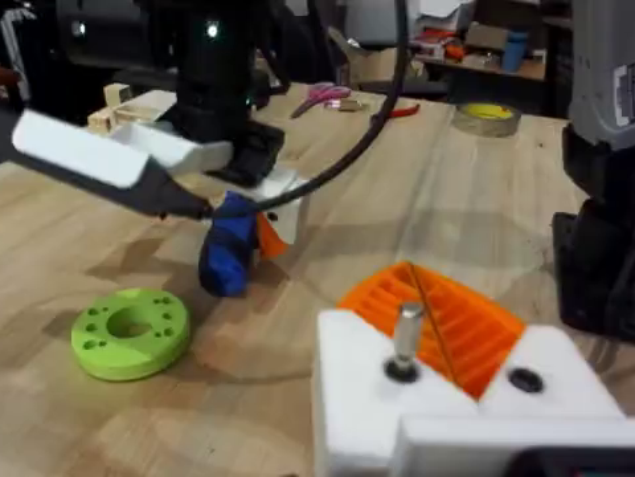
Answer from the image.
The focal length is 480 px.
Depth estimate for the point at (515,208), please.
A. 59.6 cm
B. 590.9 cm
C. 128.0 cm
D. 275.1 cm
A.
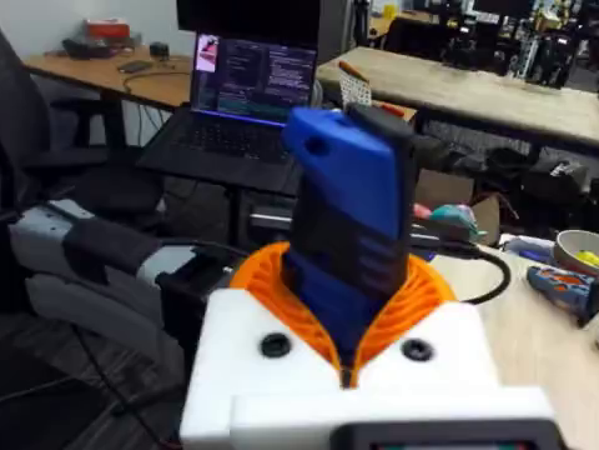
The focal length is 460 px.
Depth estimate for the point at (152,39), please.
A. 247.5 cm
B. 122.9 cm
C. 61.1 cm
A.
